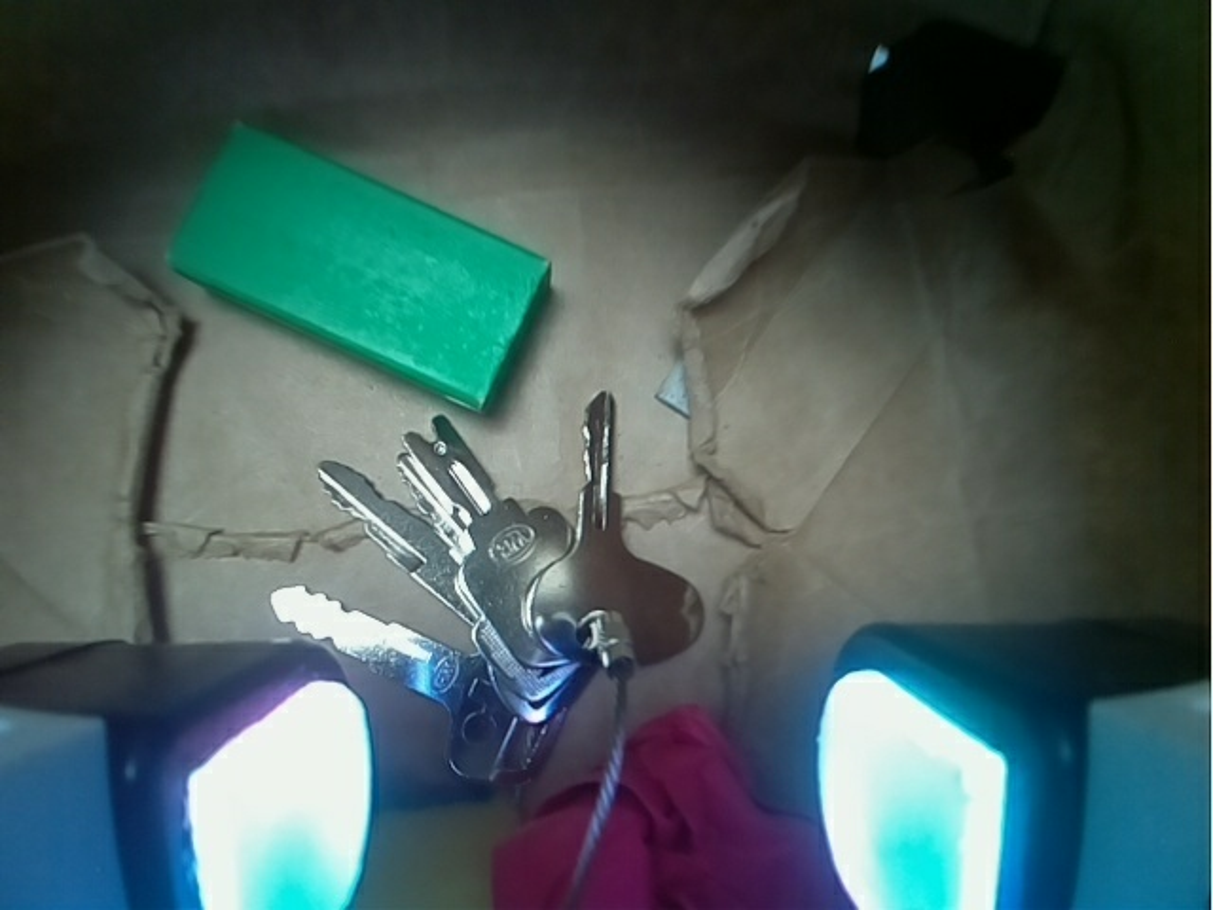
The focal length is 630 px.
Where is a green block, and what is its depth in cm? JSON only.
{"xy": [313, 245], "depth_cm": 10.5}
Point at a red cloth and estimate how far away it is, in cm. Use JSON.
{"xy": [688, 842], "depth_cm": 7.9}
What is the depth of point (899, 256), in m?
0.123
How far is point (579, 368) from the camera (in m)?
0.121
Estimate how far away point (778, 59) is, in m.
0.120
